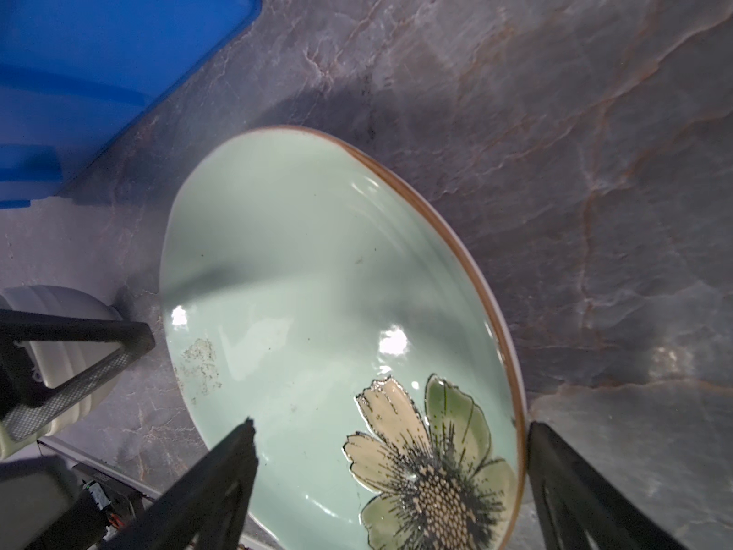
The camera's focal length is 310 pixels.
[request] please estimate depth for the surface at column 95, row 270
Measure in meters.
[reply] 0.316 m
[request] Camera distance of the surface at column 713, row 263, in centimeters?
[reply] 7.9 cm
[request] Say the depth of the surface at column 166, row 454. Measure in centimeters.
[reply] 32.2 cm
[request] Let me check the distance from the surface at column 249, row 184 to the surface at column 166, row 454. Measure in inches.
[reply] 12.2 in
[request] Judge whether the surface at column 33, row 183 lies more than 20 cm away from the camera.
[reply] yes
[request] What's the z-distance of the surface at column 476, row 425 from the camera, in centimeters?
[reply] 10.6 cm
